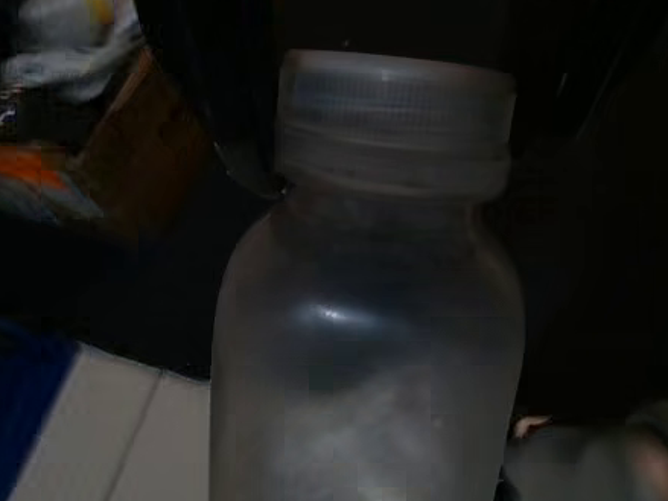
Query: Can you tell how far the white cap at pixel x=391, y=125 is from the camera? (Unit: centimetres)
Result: Approximately 7.8 centimetres
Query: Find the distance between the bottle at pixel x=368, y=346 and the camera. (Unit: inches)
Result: Approximately 3.6 inches
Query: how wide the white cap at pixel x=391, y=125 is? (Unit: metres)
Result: Approximately 0.017 metres
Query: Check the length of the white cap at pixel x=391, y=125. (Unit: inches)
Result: Approximately 1.3 inches
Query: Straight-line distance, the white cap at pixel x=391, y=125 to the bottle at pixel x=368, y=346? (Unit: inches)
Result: Approximately 1.3 inches
